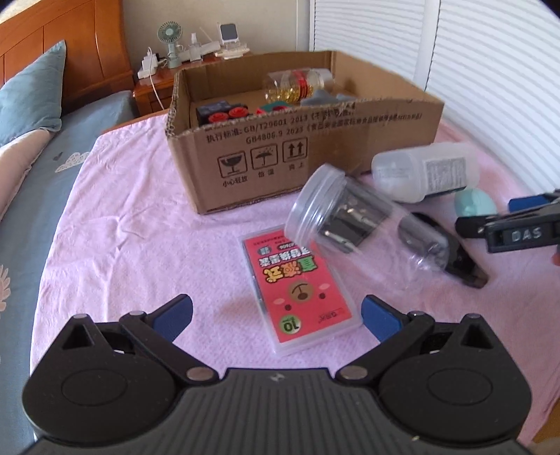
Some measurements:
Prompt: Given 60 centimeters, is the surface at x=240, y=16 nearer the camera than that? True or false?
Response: false

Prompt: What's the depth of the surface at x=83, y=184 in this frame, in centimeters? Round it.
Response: 26 centimeters

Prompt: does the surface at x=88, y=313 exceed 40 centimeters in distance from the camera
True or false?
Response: false

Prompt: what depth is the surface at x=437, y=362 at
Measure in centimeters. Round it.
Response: 6 centimeters

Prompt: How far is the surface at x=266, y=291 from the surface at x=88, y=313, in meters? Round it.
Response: 0.14 meters

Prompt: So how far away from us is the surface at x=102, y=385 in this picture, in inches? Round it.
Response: 2 inches

